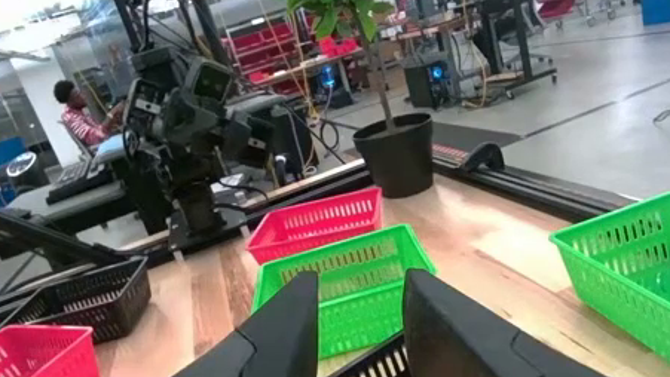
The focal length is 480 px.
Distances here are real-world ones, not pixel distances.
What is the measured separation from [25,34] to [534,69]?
3.925 meters

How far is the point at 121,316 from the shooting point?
50.9cm

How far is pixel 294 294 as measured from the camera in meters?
0.090

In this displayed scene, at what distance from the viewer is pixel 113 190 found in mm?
1068

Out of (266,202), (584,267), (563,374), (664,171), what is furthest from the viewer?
(664,171)

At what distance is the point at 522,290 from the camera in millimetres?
401

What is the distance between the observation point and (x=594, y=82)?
3.616 meters

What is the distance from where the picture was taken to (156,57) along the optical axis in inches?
23.80

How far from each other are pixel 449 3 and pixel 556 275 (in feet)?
12.950

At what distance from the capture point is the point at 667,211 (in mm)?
380

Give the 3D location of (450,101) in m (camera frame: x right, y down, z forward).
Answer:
(0.965, -0.724, 4.110)

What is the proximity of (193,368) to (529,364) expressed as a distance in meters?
0.044

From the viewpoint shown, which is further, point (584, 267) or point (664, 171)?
point (664, 171)

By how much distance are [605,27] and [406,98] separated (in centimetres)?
210.6

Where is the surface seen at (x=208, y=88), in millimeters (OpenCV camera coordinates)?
(-159, -125, 603)

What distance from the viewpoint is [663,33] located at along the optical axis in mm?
4432

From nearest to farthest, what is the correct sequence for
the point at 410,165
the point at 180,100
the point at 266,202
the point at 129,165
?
the point at 180,100
the point at 410,165
the point at 266,202
the point at 129,165

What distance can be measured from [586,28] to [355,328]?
17.413 ft

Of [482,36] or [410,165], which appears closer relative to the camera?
[410,165]

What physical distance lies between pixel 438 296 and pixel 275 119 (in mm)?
1238

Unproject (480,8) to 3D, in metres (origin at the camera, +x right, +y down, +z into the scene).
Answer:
(1.123, -1.396, 3.827)

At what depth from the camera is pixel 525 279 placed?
0.414 metres

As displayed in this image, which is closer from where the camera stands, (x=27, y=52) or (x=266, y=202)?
(x=266, y=202)
